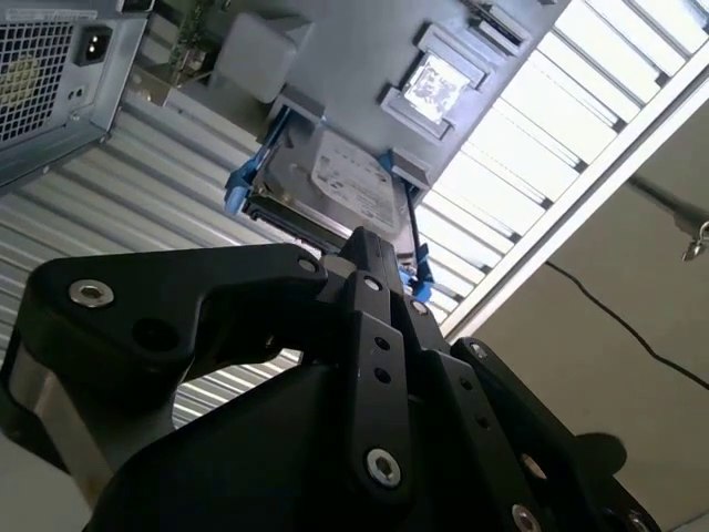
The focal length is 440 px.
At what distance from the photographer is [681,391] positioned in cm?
161.6

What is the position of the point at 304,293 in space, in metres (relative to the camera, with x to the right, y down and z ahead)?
(-0.012, 0.007, 0.107)

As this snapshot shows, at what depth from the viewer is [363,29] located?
0.989 feet

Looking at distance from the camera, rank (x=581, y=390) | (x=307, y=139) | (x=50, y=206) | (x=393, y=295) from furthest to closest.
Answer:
(x=581, y=390), (x=50, y=206), (x=307, y=139), (x=393, y=295)

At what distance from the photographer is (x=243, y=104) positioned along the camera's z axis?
1.094 ft

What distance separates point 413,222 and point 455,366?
20.4 cm

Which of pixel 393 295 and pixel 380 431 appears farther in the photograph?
pixel 393 295

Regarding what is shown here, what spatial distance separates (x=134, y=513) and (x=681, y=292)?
1581mm

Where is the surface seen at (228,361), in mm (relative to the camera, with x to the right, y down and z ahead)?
(-28, 22, 100)

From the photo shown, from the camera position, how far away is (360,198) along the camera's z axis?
263mm

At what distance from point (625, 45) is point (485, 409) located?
0.341 metres

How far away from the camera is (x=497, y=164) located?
361 millimetres

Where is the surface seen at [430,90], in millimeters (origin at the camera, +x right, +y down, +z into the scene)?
(55, -125, 312)

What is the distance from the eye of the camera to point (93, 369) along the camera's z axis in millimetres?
65

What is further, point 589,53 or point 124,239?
point 124,239

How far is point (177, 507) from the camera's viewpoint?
5.2cm

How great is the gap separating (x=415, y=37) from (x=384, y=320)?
0.266 meters

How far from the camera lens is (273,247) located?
0.364ft

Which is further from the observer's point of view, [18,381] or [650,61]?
[650,61]

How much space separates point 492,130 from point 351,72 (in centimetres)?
12.0

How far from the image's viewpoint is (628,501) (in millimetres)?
82

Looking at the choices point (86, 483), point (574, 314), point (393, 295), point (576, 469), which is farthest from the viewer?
point (574, 314)
